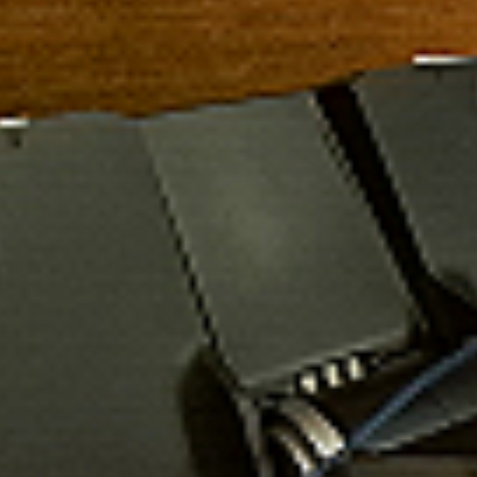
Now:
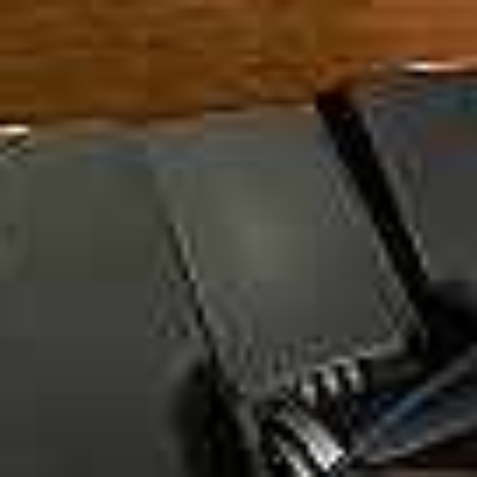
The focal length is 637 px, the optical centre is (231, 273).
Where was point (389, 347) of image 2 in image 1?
[389, 339]
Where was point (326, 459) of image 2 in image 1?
[326, 449]
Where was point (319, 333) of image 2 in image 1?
[319, 325]
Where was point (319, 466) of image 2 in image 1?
[319, 456]
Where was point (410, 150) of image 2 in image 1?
[410, 143]
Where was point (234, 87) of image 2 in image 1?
[236, 81]
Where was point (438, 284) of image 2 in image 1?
[438, 276]
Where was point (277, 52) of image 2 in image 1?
[276, 45]
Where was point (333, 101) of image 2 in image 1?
[333, 93]
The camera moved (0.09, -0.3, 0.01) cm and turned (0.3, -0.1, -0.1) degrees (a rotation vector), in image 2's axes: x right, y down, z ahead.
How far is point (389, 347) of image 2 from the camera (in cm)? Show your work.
In image 1: (389, 339)
Lens distortion: small
Without the rotation = (389, 339) rotated by (-0.3, 0.1, 0.1) degrees = (390, 343)
Parallax in y = 343 - 347 = -4 px, too small to triangulate
Estimated depth ≈ 51.1 cm
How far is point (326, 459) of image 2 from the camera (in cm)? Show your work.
In image 1: (326, 449)
Lens distortion: small
Without the rotation = (326, 449) rotated by (-0.3, 0.1, 0.1) degrees = (327, 453)
Parallax in y = 453 - 459 = -6 px, too small to triangulate
Estimated depth ≈ 35.2 cm
